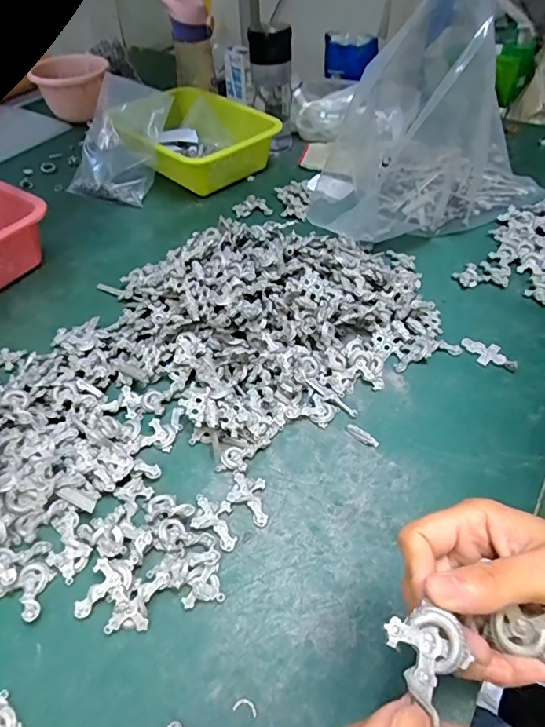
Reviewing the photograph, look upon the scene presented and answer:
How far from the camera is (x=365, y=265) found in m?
0.53

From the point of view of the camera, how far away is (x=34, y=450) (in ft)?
1.34

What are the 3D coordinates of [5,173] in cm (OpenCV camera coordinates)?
(-46.3, -33.0, 82.2)

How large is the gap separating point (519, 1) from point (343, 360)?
236.5 cm

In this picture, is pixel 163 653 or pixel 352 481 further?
pixel 352 481

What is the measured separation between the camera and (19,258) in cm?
62.2

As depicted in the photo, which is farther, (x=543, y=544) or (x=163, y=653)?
(x=163, y=653)

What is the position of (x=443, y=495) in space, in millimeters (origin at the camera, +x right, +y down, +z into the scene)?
(140, 108, 388)

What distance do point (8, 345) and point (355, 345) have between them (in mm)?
385

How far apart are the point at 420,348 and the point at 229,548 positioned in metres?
0.27

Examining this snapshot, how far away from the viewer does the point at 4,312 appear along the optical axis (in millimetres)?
579

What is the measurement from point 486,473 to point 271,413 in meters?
0.19

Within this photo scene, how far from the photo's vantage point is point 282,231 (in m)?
0.61

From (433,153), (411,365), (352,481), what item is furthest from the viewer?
(433,153)

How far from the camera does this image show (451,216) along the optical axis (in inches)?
26.20

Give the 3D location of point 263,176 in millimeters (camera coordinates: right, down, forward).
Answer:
(-15, -310, 785)

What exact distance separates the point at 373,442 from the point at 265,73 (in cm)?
65.4

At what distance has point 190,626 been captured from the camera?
0.33 m

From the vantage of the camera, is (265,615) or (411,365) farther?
(411,365)

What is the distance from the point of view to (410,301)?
516 millimetres

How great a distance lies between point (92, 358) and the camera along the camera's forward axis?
18.85 inches

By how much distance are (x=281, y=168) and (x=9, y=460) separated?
2.093 feet

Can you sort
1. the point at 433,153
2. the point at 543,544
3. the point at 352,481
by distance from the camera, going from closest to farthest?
1. the point at 543,544
2. the point at 352,481
3. the point at 433,153
